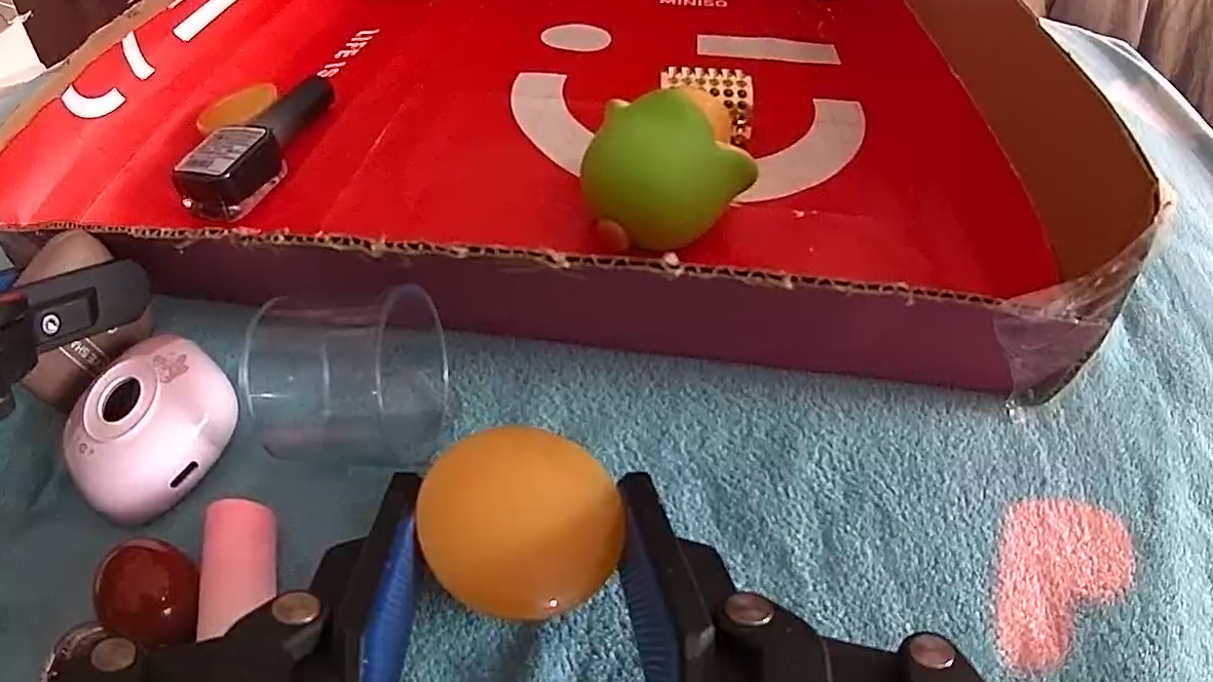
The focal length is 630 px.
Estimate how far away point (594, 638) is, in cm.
11.1
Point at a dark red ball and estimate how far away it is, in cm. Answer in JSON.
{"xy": [146, 591], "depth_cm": 10.6}
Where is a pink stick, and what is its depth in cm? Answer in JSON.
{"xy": [238, 563], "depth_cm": 11.5}
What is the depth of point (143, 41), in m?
0.25
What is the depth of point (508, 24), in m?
0.28
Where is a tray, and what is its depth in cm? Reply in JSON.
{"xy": [619, 296], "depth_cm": 12.2}
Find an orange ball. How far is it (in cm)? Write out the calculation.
Location: (519, 524)
Edge pixels: (425, 563), (614, 482)
Size in pixels = √((614 - 425)² + (563 - 482)²) = 206 px
Real size ≈ 3.7 cm
Distance = focal length · real size / size in pixels = 630 · 3.7 / 206 = 11.3 cm
